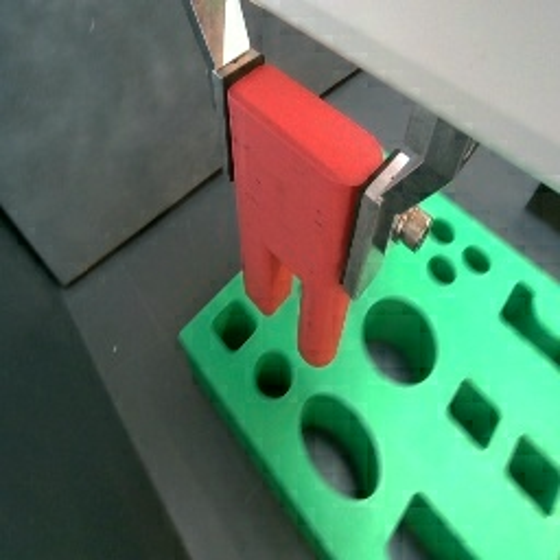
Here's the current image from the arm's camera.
Along the viewing direction, how far away is the spot at pixel (438, 357)? Use cm. -> About 23.8 centimeters from the camera.
Along the viewing direction, how far away is the spot at pixel (152, 121)? Use cm. -> About 34.6 centimeters from the camera.
Along the viewing direction, how far away is the spot at pixel (215, 410)? Use cm. -> About 27.2 centimeters from the camera.
Along the viewing direction, how far away is the spot at pixel (263, 480)? Use cm. -> About 24.8 centimeters from the camera.
